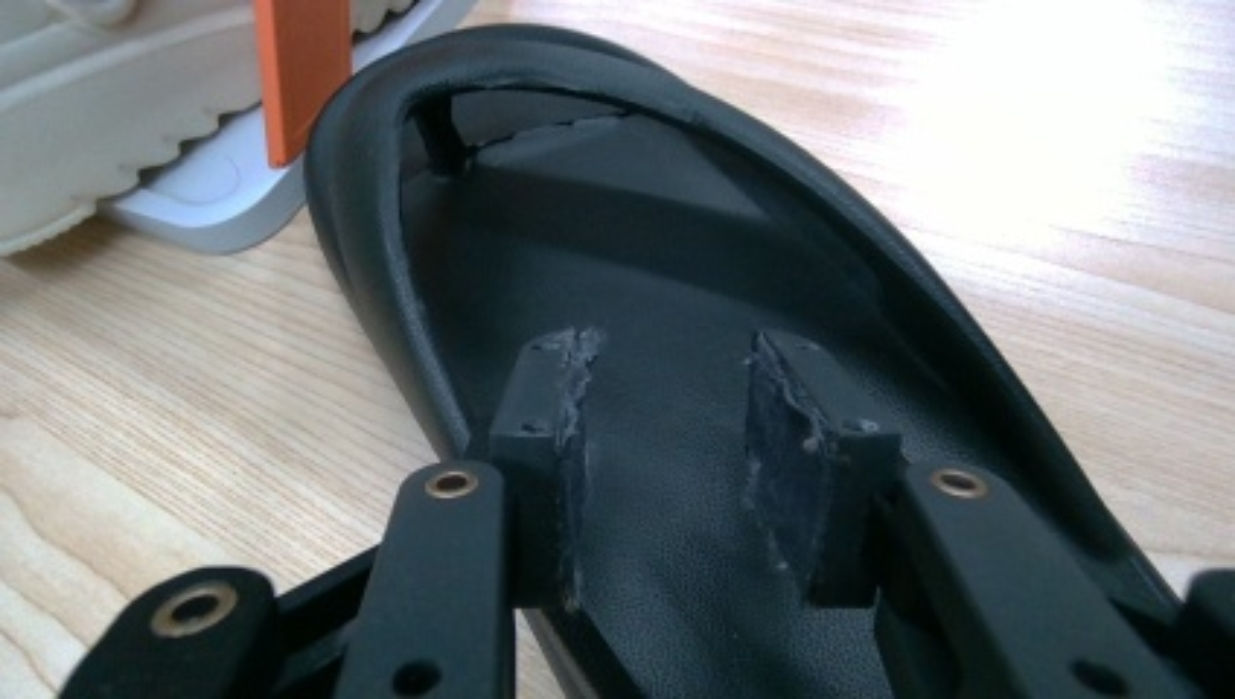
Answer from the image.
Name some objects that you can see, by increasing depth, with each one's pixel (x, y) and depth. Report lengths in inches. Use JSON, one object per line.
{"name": "black slipper", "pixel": [720, 310], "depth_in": 6.3}
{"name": "white shoe", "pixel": [94, 94], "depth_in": 7.3}

